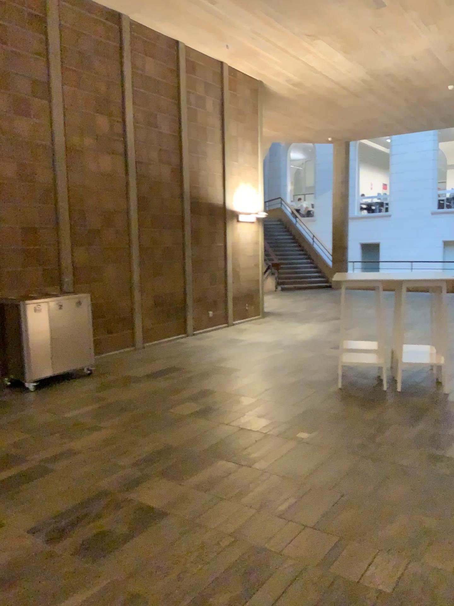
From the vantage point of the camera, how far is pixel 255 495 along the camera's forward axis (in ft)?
10.3

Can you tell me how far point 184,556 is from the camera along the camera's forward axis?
255cm

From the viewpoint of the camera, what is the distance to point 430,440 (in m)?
3.91

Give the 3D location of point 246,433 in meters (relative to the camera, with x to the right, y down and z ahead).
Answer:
(0.15, 1.08, 4.15)

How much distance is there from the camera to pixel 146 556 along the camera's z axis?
2.55 m

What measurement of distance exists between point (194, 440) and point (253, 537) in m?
1.40

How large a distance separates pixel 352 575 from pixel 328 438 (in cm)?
165

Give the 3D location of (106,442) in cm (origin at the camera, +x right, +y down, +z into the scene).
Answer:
(-96, 112, 401)

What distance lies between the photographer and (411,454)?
366 centimetres

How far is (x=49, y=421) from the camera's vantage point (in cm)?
450

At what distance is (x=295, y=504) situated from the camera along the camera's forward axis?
302 cm

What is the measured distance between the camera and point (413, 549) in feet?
8.41

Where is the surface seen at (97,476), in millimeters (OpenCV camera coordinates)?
(-891, 1186, 3443)

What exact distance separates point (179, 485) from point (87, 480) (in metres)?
0.63

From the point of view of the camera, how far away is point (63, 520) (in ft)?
9.50
